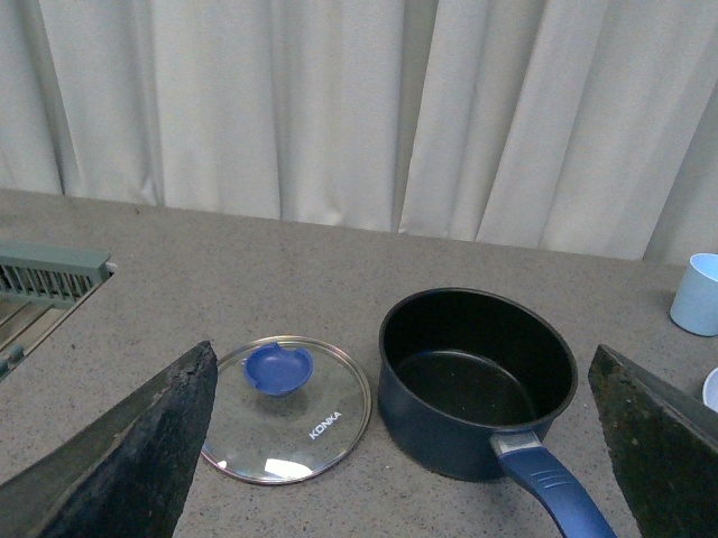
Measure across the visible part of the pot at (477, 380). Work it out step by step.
Actual span ≈ 15.3 cm
Edges: (473, 479), (550, 325)
Apparent span = √((550 - 473)² + (479 - 325)²) = 172 px
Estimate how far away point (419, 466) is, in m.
0.384
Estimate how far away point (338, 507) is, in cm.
35.2
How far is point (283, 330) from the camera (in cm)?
52.0
